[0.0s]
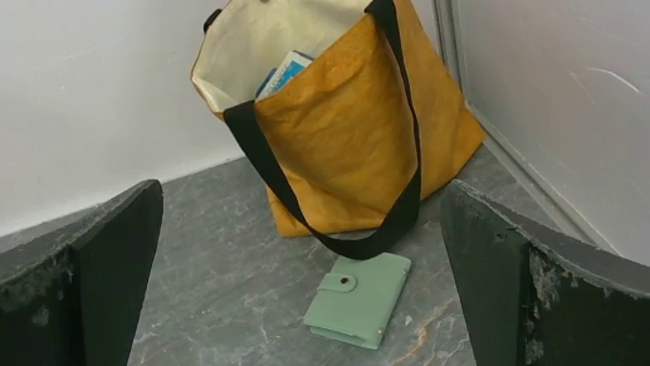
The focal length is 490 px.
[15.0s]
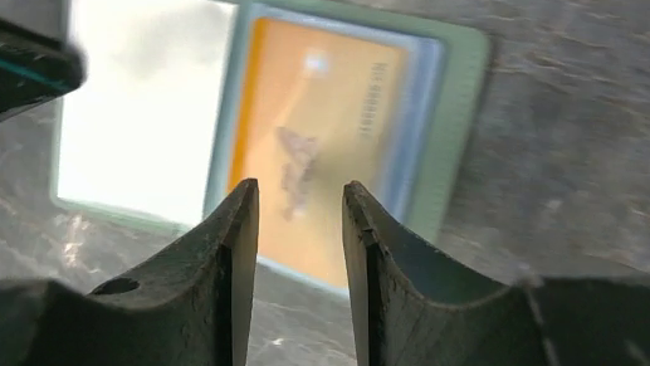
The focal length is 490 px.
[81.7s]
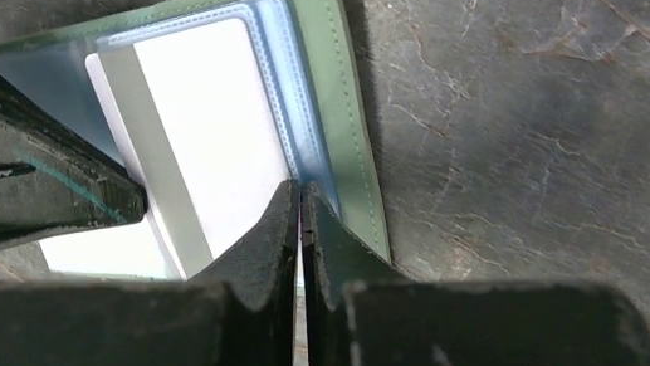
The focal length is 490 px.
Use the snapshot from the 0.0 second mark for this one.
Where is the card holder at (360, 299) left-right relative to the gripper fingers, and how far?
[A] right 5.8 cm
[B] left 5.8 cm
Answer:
A
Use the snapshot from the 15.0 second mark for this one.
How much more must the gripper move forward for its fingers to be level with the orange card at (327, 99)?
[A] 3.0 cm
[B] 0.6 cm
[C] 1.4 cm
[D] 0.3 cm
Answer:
A
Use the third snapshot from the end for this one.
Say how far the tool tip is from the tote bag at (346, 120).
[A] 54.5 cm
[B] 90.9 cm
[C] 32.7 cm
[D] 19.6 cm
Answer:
C
